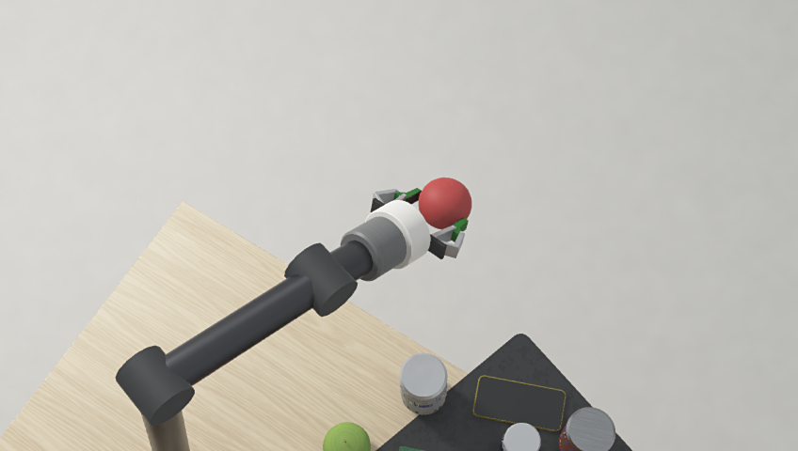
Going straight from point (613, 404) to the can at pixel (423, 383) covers 1.0 m.
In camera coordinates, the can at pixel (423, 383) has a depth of 1.7 m.
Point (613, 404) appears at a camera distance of 2.5 m.
